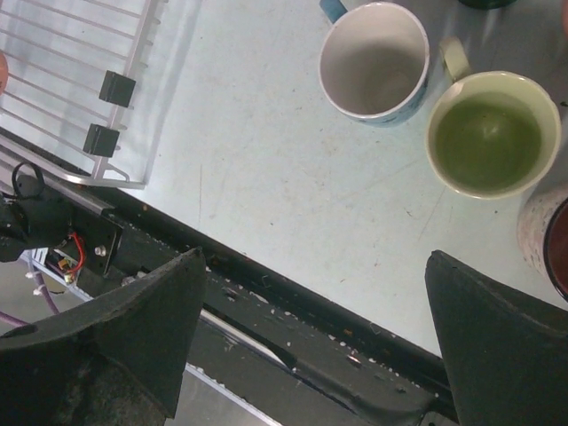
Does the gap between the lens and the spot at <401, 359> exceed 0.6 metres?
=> No.
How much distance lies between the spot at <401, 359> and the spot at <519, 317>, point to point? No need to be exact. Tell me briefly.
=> ~0.33 metres
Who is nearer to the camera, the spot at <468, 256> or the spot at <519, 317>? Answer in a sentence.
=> That's the spot at <519, 317>.
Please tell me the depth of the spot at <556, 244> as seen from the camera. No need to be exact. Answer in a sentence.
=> It's about 0.30 metres away.
